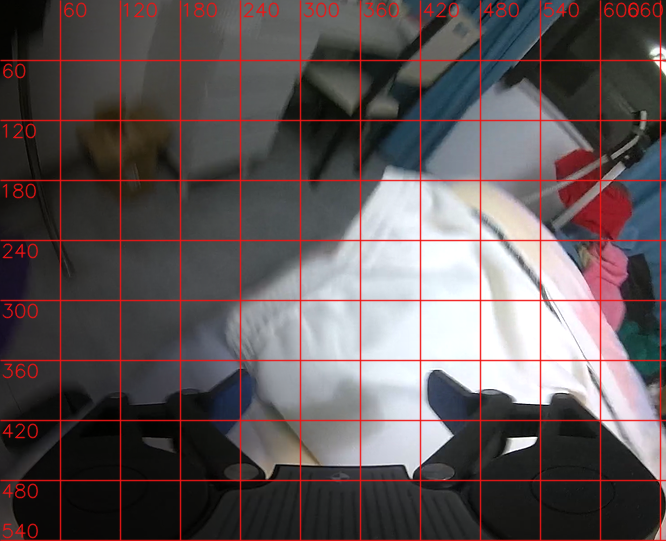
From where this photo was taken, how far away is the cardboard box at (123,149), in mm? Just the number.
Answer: 835
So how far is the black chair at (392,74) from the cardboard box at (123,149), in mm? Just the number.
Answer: 941
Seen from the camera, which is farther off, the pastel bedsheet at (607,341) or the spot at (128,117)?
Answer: spot at (128,117)
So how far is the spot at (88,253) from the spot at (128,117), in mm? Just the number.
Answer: 496
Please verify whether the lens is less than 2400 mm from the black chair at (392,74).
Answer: Yes.
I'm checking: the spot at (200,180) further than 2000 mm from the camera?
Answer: No.
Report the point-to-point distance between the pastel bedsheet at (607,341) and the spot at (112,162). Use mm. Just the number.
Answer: 1407
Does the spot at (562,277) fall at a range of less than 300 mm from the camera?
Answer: No.
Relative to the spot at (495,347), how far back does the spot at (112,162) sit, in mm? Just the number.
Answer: 477
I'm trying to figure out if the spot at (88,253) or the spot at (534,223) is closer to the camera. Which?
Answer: spot at (534,223)
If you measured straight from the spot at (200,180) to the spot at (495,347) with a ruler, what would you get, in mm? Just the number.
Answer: 1220
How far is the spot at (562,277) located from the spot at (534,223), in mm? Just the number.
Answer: 137
